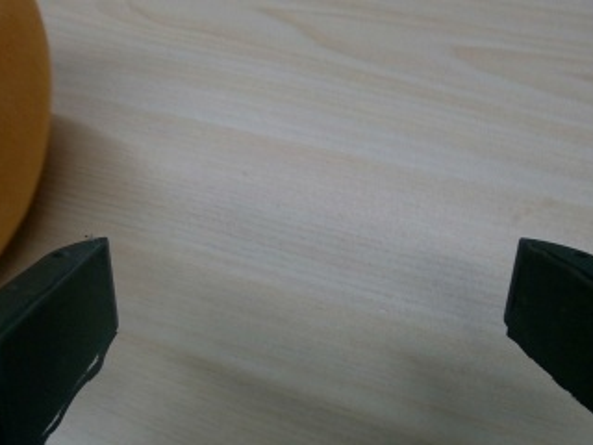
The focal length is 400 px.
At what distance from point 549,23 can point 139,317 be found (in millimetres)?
209

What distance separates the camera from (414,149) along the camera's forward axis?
15.4cm

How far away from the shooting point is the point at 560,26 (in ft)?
0.601

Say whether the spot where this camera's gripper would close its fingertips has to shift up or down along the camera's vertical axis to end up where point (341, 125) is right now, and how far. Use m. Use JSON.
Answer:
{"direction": "up", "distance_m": 0.044}

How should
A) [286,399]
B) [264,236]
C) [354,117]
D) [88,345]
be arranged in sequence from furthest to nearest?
[354,117]
[264,236]
[286,399]
[88,345]

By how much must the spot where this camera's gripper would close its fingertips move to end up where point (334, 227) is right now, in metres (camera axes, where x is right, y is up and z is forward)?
(0.010, 0.005, 0.026)

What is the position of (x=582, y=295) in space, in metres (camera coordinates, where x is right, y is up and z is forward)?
(0.050, -0.013, 0.072)

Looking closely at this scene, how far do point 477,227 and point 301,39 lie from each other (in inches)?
4.32

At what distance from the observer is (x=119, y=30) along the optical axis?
18.2cm

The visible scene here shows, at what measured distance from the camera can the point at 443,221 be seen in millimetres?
140

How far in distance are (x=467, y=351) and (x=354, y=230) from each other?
50mm

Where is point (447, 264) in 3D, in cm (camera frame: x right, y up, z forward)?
(4.9, -1.4, 13.3)

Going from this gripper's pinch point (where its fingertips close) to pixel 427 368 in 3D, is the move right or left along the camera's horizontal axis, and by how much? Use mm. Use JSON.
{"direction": "right", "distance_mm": 35}

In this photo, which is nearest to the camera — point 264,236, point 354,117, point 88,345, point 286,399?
point 88,345

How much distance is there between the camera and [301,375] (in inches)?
4.63

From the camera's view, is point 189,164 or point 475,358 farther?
point 189,164

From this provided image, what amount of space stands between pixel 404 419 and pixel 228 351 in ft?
0.175

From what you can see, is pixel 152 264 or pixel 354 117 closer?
pixel 152 264

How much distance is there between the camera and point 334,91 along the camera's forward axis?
16.6 centimetres

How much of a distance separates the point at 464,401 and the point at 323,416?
0.130 ft

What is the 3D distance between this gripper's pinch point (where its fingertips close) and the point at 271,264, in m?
0.024

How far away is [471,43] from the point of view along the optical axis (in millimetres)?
179

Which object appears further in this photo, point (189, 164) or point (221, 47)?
point (221, 47)

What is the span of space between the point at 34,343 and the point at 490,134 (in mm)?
158

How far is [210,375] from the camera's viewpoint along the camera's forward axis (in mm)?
117

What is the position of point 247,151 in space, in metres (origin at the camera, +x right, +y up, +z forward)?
(-0.019, 0.027, 0.153)

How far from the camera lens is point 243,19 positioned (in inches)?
7.32
